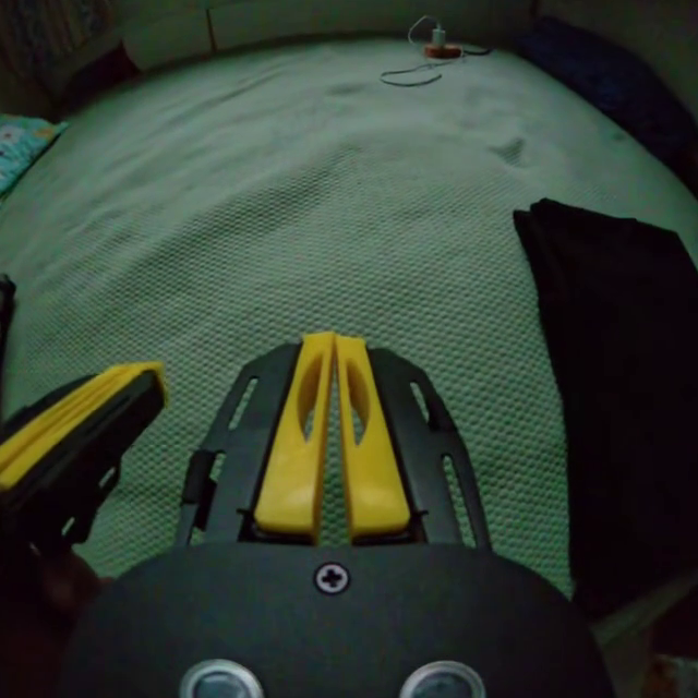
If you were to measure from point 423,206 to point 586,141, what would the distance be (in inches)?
20.43

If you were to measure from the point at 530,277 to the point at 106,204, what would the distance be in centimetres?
60.8

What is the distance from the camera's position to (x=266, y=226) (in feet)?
1.068

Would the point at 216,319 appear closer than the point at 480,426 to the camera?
No

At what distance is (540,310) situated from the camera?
10.08 inches

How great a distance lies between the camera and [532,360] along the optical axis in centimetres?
24.2

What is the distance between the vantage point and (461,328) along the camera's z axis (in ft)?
0.843

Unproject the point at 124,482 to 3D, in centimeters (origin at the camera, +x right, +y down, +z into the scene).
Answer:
(-20.2, 12.1, 21.5)

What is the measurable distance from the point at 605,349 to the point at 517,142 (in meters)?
0.412

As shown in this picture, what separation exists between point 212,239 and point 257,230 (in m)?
0.055

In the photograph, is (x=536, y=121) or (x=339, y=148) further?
(x=536, y=121)

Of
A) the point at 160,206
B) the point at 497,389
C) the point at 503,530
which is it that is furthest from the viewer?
the point at 160,206

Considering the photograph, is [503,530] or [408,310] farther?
[408,310]

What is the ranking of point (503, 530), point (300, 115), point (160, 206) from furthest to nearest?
point (300, 115) → point (160, 206) → point (503, 530)

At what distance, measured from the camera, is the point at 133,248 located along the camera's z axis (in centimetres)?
31.9

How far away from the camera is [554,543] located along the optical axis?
0.182 m

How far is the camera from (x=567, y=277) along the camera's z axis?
23.8cm

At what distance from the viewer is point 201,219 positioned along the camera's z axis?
12.97 inches

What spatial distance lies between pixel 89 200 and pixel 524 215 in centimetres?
66.7

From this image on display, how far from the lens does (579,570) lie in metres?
0.162

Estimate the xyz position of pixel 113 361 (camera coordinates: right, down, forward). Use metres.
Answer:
(-0.244, 0.013, 0.261)

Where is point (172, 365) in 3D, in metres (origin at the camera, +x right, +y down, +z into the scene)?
(-0.166, 0.016, 0.258)

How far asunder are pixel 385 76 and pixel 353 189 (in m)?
0.513
